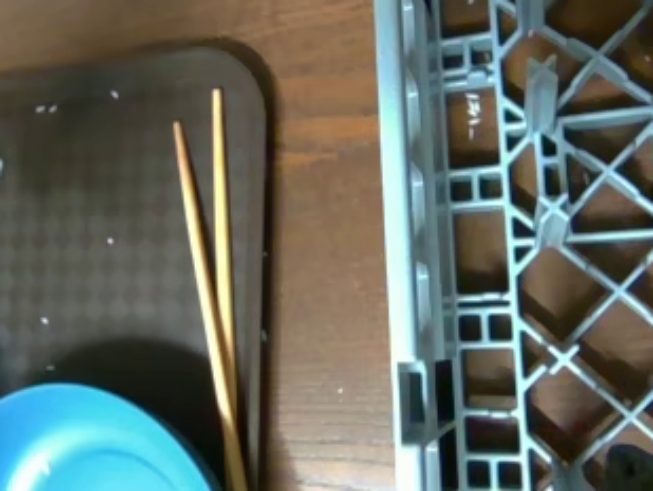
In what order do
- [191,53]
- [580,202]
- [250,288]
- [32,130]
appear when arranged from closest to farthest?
[580,202]
[250,288]
[191,53]
[32,130]

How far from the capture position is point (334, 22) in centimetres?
38.8

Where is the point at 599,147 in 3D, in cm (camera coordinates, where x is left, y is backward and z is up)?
(-12.4, -33.2, 4.5)

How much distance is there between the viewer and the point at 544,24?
13.16 inches

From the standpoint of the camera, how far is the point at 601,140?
332mm

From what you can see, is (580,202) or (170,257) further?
(170,257)

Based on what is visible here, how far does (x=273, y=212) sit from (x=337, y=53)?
9.5 cm

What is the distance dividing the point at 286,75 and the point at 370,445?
0.208m

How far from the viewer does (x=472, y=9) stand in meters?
0.356

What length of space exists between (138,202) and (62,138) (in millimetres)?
74

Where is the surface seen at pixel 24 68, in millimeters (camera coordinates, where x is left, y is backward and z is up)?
(206, -447, 121)

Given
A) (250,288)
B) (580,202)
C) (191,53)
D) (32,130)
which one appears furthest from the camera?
(32,130)

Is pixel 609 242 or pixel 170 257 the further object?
pixel 170 257

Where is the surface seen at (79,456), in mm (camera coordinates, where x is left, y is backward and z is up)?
(147, -392, -125)

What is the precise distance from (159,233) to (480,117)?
0.189 meters

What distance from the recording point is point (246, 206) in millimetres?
383

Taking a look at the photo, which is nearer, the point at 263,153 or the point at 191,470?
the point at 191,470

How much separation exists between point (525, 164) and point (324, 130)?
4.24 inches

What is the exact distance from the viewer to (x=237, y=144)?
0.389 metres

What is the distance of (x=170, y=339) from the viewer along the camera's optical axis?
0.388m

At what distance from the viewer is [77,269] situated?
41.2 cm

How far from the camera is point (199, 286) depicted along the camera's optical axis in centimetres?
37.8

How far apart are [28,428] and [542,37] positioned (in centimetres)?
34.4
